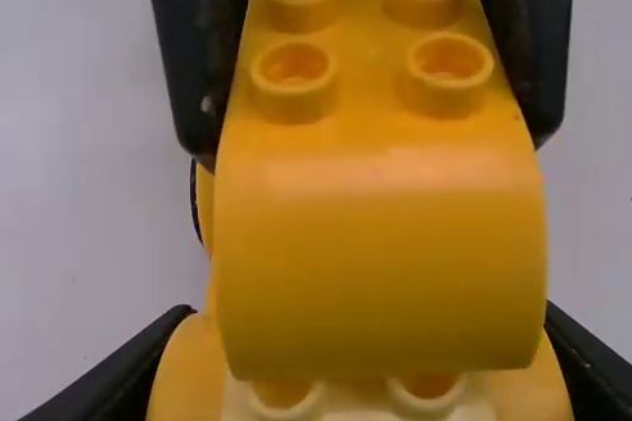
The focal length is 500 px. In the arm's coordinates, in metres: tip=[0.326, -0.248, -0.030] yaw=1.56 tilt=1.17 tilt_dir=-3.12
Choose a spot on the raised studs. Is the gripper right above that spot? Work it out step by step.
Raised studs: pixel (293, 72)
Where the gripper would land: (360, 330)
Gap right in the image ≈ -0.003 m
Gap up in the image ≈ 0.011 m
Image right, in the arm's axes = (cos(yaw), sin(yaw)) = (cos(1.56), sin(1.56)) = (0.011, 1.000)
Image up, in the arm's axes = (-sin(yaw), cos(yaw)) = (-1.000, 0.011)
Move = gap right · image right + gap up · image up = -0.003 · (0.011, 1.000) + 0.011 · (-1.000, 0.011) = (-0.011, -0.003) m
Target = tip + move = (0.326, -0.248) + (-0.011, -0.003) = (0.315, -0.251) m
Length of the move = √((-0.011)² + (-0.003)²) = 0.011 m
Lined up (within 0.02 m)? 0.011 < 0.02, so yes
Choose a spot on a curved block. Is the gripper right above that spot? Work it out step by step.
Curved block: pixel (380, 266)
Where the gripper would land: (360, 330)
Gap right in the image ≈ 0.006 m
Gap up in the image ≈ -0.012 m, after correcting for the viewing angle (in raw pixels, the point is above the landing spot)
Image right, in the arm's axes = (cos(yaw), sin(yaw)) = (cos(1.56), sin(1.56)) = (0.011, 1.000)
Image up, in the arm's axes = (-sin(yaw), cos(yaw)) = (-1.000, 0.011)
Move = gap right · image right + gap up · image up = 0.006 · (0.011, 1.000) + (-0.012) · (-1.000, 0.011) = (0.012, 0.006) m
Target = tip + move = (0.326, -0.248) + (0.012, 0.006) = (0.338, -0.242) m
Length of the move = √(0.012² + 0.006²) = 0.013 m
Lined up (within 0.02 m)? 0.013 < 0.02, so yes
